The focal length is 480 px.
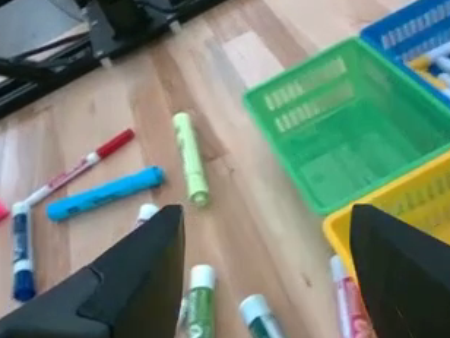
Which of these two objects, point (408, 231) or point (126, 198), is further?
point (126, 198)

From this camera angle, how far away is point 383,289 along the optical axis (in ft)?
0.294

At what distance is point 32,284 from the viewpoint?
41.7 cm

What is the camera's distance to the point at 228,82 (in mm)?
520

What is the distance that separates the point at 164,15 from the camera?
640 millimetres

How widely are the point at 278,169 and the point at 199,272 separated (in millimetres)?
116

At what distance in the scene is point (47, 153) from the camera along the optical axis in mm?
560

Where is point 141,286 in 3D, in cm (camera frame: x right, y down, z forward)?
(-1.2, 1.7, 7.1)

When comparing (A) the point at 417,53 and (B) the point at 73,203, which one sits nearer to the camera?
(A) the point at 417,53

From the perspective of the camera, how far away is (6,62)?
0.628 metres

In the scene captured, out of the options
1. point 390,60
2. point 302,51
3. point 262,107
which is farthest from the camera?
point 302,51

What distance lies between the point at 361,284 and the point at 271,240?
0.869 ft

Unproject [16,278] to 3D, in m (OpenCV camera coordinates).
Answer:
(-0.181, 0.095, 0.417)

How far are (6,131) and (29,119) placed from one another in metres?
0.038

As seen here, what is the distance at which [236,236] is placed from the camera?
37.8 centimetres

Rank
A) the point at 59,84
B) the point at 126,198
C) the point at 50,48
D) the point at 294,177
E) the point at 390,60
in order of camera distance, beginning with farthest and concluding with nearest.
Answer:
the point at 50,48 → the point at 59,84 → the point at 126,198 → the point at 390,60 → the point at 294,177

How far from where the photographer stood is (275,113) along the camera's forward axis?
0.419m

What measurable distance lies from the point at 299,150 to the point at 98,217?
0.197 m

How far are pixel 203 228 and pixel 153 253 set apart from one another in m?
0.317

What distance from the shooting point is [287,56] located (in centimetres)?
51.2

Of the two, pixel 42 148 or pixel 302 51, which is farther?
pixel 42 148

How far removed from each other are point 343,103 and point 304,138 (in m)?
0.050

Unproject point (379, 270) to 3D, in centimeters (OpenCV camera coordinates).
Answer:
(2.9, 1.9, 9.1)
